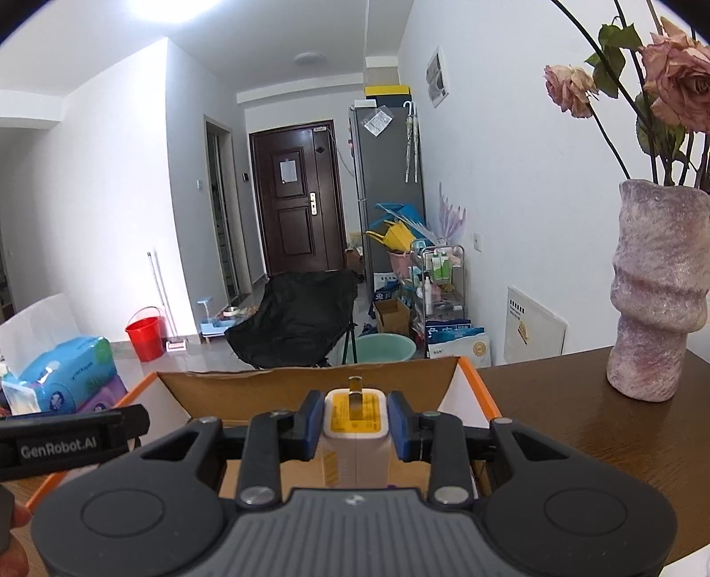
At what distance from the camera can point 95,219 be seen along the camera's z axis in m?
2.097

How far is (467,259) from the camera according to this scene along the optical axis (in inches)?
68.51

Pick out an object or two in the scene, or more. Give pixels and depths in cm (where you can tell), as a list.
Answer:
- white charger plug [355, 436]: 11.1 cm
- table [577, 422]: 26.9 cm
- purple vase [656, 289]

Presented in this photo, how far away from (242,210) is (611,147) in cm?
407.6

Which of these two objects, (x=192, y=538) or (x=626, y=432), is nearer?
(x=192, y=538)

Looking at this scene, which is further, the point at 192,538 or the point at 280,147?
the point at 280,147

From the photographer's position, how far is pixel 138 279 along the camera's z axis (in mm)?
2307

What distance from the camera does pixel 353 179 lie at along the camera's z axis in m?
4.138

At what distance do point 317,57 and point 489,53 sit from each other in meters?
2.761

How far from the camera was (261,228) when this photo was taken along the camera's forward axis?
4.330 metres

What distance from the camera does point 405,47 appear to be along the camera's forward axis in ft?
7.035

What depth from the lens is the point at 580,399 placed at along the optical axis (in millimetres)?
303

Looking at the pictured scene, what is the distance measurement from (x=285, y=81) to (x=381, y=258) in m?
2.831

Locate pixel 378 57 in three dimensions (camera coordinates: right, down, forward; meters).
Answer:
(0.222, -2.760, 2.641)

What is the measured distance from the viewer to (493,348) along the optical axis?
1.474 metres

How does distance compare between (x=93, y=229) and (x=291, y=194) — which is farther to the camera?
(x=291, y=194)

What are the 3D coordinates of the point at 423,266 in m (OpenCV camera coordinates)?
(0.360, -0.294, 1.764)

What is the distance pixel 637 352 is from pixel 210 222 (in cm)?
328.9
